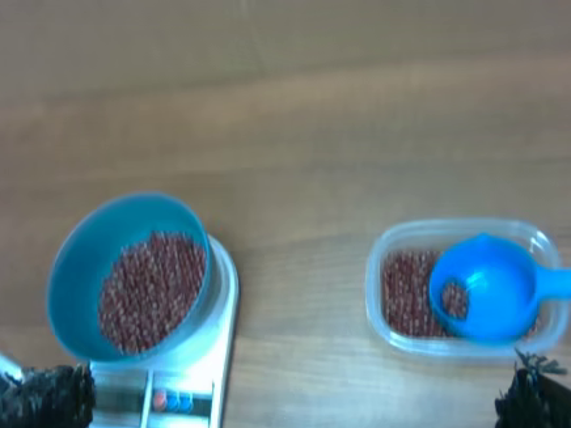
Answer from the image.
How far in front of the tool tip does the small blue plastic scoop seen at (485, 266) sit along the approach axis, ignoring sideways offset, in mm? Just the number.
273

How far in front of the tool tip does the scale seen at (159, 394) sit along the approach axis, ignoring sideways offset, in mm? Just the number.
248

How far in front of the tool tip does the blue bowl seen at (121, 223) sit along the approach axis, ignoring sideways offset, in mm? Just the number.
341

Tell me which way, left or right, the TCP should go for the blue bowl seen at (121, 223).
left

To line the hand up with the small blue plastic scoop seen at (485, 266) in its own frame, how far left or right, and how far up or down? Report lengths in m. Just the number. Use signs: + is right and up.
(+0.166, -0.119)

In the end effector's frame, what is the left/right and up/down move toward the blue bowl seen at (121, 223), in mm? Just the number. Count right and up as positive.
(-196, -106)

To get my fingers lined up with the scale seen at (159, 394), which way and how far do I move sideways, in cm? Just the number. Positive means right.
-14.7

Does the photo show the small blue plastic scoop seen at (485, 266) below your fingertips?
no

